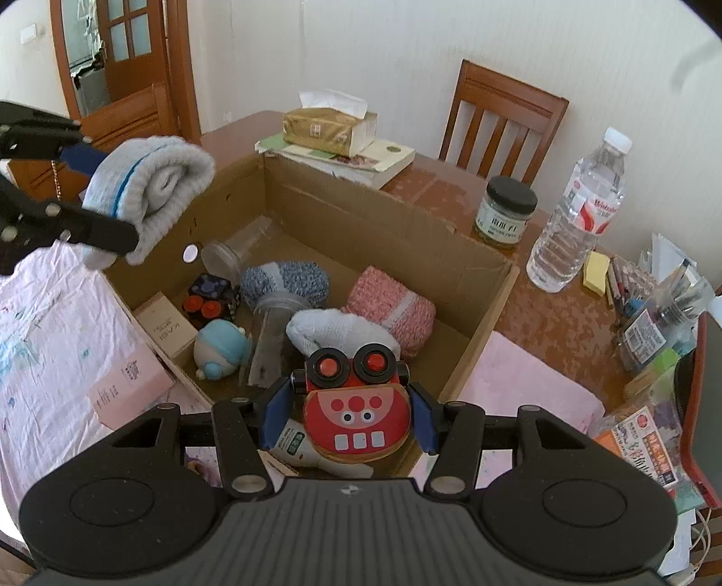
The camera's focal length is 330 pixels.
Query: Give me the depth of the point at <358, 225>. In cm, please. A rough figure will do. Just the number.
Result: 33
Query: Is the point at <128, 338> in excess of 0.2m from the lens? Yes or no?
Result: yes
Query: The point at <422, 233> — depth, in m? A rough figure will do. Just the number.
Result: 0.28
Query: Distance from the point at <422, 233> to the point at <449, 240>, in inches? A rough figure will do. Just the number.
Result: 1
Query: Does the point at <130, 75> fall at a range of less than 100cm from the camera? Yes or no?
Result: no
